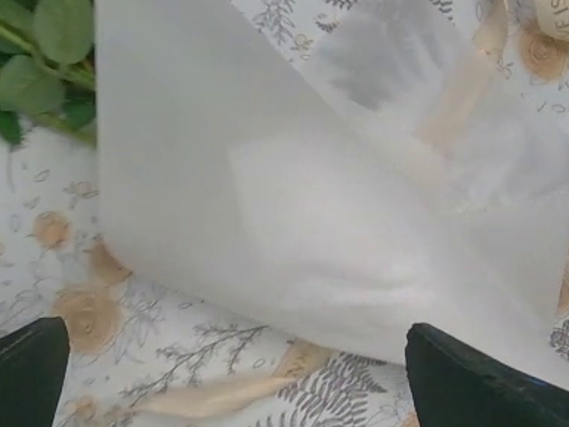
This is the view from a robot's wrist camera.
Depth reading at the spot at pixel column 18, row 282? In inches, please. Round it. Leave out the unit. 12
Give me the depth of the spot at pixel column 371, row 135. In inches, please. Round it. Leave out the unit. 15
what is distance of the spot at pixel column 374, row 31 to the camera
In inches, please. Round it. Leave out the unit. 16
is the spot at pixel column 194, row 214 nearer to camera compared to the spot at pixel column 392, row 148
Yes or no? Yes
